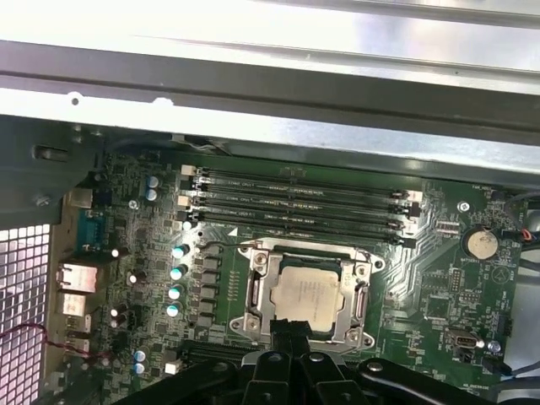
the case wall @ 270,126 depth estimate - 85 mm
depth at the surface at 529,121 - 81 mm
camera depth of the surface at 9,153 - 135 mm
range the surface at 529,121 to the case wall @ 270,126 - 64 mm
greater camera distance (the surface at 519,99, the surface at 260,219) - The surface at 260,219
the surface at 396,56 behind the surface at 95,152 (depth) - 50 mm
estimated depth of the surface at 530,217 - 245 mm
